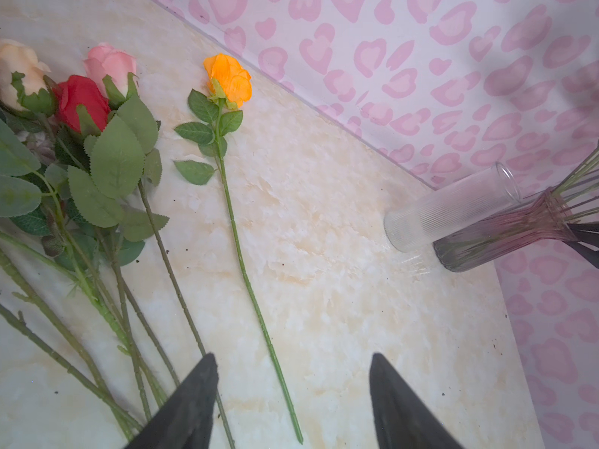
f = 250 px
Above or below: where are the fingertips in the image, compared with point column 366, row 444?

In the image, the fingertips are above point column 366, row 444.

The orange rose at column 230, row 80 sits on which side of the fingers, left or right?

Left for the orange rose at column 230, row 80.

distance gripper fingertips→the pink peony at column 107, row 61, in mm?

341 mm away.

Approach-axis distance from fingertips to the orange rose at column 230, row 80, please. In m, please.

0.355 m more.

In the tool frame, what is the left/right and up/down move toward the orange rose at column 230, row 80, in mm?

Shift 84 mm to the left and 99 mm up.

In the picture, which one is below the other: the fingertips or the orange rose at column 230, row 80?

The fingertips appear below the orange rose at column 230, row 80 in the picture.

